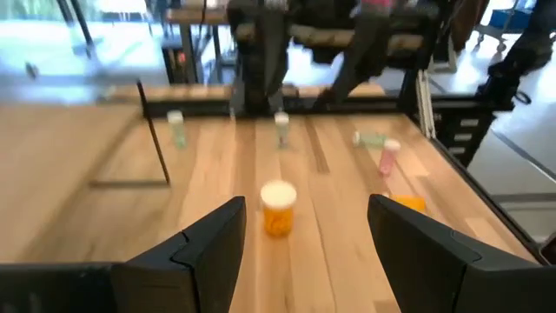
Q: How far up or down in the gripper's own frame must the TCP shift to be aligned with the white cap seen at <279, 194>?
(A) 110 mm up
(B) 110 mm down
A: (B) 110 mm down
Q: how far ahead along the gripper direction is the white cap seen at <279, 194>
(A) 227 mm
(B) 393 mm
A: (A) 227 mm
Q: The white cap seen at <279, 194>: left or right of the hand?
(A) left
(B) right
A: (A) left
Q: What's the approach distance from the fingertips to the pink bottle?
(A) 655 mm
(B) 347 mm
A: (B) 347 mm
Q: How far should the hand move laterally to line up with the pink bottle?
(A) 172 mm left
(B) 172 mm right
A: (B) 172 mm right
